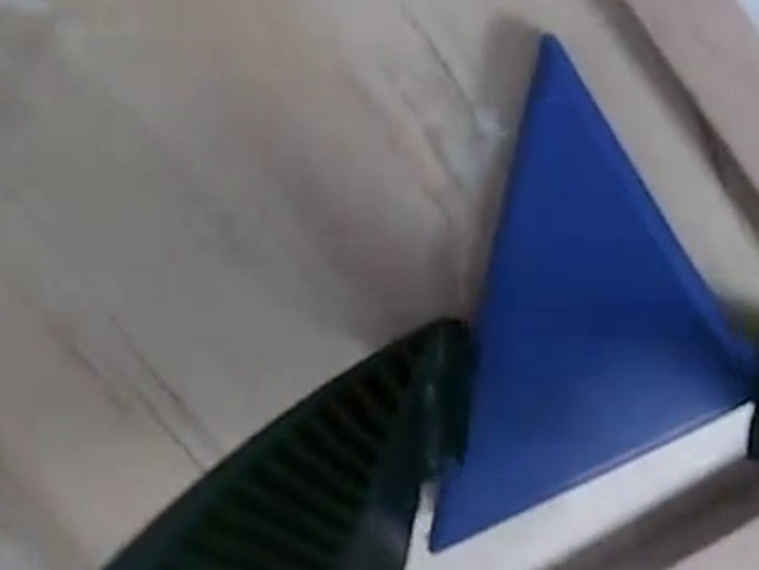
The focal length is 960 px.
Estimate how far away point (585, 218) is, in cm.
10.9
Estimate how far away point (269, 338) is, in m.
0.118
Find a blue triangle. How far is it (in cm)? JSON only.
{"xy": [610, 355], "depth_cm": 11.4}
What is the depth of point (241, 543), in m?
0.087
